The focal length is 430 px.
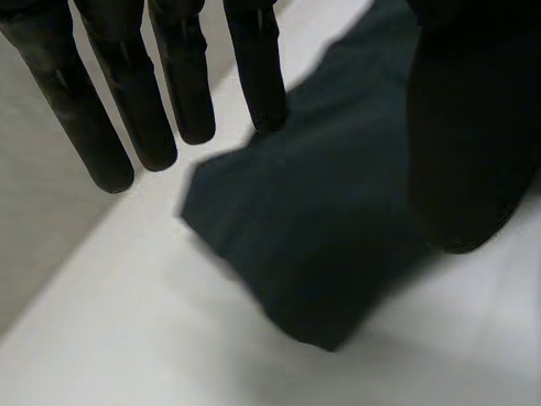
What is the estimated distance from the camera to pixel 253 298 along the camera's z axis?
0.862 ft

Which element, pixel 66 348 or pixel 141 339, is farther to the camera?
pixel 66 348

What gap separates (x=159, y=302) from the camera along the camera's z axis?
33.2 centimetres

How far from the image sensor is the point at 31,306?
21.40 inches

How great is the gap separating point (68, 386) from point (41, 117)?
0.375 meters

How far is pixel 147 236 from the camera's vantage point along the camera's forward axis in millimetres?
446

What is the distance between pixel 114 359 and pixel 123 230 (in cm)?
22.1

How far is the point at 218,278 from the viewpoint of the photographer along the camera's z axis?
30.3cm

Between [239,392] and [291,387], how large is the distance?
0.032 m

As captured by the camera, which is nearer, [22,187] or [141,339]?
[141,339]

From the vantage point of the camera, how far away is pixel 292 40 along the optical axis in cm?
61.7

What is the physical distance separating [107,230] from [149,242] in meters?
0.157

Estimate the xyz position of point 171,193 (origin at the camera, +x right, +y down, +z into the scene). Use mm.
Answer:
(-114, -10, 492)

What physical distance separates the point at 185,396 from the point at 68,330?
0.227 m

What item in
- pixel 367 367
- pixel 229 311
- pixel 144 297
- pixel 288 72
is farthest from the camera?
pixel 288 72

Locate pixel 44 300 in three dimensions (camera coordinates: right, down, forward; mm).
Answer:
(-285, 123, 525)

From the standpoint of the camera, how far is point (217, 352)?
248 millimetres

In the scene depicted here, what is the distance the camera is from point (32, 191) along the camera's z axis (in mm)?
553

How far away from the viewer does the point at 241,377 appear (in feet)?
0.729

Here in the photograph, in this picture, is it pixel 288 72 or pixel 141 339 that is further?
pixel 288 72

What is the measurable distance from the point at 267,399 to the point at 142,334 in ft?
0.480

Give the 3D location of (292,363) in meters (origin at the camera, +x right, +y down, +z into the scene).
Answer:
(0.011, 0.079, 0.209)

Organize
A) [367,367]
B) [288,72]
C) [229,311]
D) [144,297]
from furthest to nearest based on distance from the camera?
[288,72] > [144,297] > [229,311] > [367,367]
